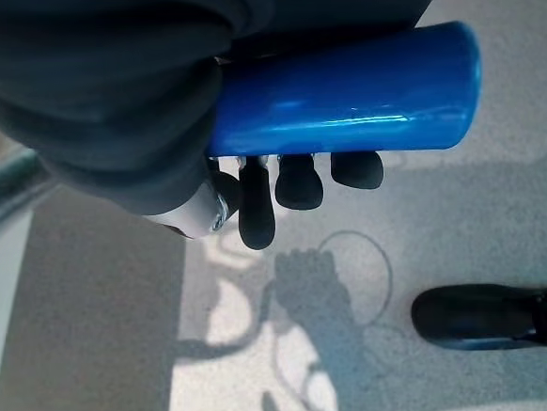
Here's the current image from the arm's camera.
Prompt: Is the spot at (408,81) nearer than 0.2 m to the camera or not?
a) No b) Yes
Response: b

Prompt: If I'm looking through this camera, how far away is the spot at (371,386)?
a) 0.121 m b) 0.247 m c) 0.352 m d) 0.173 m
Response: c

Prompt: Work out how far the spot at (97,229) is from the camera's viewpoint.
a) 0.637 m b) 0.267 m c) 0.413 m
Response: c

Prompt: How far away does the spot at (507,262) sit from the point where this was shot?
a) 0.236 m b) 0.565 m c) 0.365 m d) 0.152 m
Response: c

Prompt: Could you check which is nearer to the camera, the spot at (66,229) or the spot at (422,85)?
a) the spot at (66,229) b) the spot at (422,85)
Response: b

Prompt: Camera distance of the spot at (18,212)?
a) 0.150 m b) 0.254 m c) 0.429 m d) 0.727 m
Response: a

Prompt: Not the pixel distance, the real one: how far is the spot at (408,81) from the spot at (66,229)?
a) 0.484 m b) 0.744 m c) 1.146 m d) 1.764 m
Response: a

